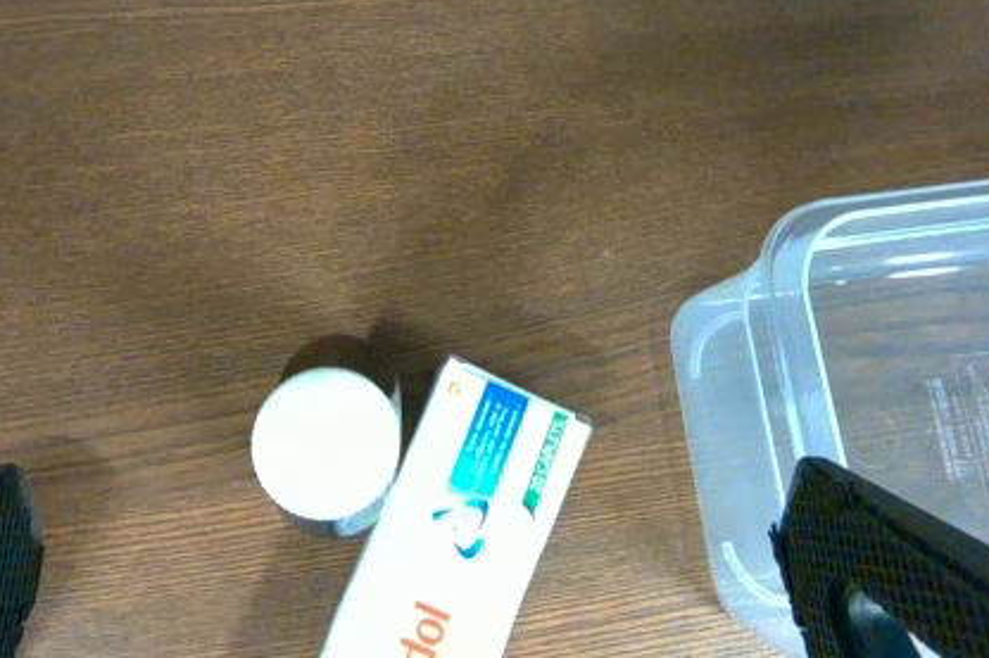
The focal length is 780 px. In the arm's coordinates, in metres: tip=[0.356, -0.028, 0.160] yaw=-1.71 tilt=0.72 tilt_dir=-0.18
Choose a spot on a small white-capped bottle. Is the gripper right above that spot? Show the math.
Small white-capped bottle: pixel (326, 443)
Going straight down, the gripper lands at: (398, 479)
Offset right in the image ≈ -0.014 m
Offset up in the image ≈ 0.007 m
Image right, in the arm's axes = (cos(yaw), sin(yaw)) = (cos(-1.71), sin(-1.71)) = (-0.139, -0.990)
Image up, in the arm's axes = (-sin(yaw), cos(yaw)) = (0.990, -0.139)
Move = offset right × image right + offset up × image up = -0.014 × (-0.139, -0.990) + 0.007 × (0.990, -0.139) = (0.009, 0.013) m
Target = tip + move = (0.356, -0.028) + (0.009, 0.013) = (0.365, -0.015) m
Distance to move = √(0.009² + 0.013²) = 0.016 m
Lined up (within 0.02 m)? 0.016 < 0.02, so yes
